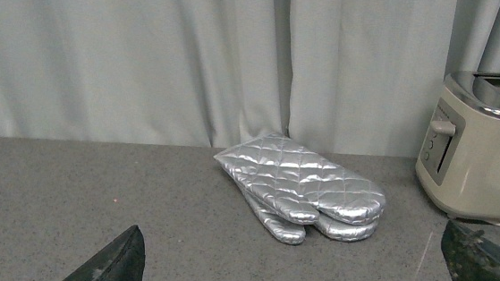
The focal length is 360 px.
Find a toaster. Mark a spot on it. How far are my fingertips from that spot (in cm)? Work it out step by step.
Where the fingertips would meet: pixel (291, 233), depth ≈ 10.2 cm
Toaster: pixel (479, 160), depth ≈ 46.9 cm
Forward = object depth − fingertip depth = 46.9 − 10.2 = 36.7 cm
Right of the fingertips ≈ 28.7 cm
Down from the fingertips ≈ -2.8 cm
Straight-line distance = √(forward² + right² + down²) = √(36.7² + 28.7² + (-2.8)²) = 46.7 cm
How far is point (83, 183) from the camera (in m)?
0.59
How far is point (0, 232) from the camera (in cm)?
48.8
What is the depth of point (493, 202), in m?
0.50
